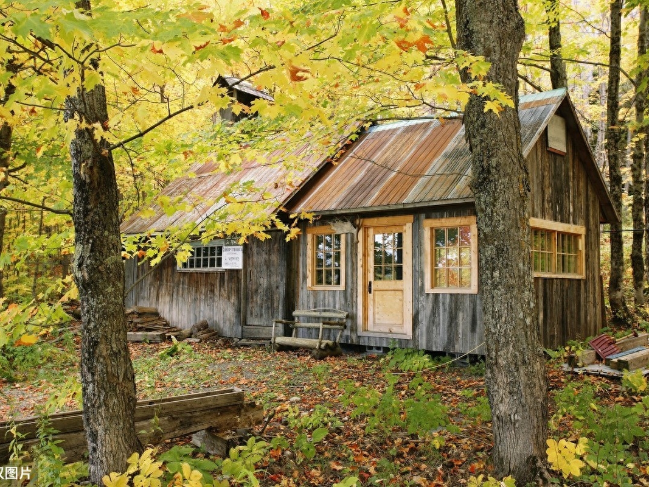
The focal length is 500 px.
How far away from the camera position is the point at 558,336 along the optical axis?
9.96 meters

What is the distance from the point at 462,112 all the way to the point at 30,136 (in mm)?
4516

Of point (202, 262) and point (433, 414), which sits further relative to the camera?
point (202, 262)

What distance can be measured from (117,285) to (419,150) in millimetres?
8631

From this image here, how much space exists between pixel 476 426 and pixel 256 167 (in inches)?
378

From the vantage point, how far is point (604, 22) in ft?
92.9

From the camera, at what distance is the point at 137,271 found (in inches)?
621

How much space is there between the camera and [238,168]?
5445mm

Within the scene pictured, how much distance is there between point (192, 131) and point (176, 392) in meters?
4.29

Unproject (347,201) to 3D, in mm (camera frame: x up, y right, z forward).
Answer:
(892, 484, 10789)

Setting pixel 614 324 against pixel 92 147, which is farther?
pixel 614 324

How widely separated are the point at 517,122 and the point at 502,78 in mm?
404

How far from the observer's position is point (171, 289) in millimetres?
14662

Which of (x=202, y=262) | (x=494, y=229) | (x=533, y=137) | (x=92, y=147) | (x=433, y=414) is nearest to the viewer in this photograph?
(x=92, y=147)

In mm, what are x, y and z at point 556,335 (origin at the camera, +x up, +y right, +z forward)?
(-1821, 4580, 9871)

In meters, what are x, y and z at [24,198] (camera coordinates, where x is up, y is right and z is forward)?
(0.35, -2.31, 3.92)

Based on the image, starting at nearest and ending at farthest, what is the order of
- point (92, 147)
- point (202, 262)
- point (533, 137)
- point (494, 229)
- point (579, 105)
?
point (92, 147) < point (494, 229) < point (533, 137) < point (202, 262) < point (579, 105)

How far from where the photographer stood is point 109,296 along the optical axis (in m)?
3.34

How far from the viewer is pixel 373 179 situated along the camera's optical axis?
11.1m

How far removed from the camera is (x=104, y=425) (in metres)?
3.34

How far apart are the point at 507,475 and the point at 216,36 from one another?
3.95 m

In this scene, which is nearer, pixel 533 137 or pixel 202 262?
pixel 533 137

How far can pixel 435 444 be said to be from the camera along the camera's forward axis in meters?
5.01
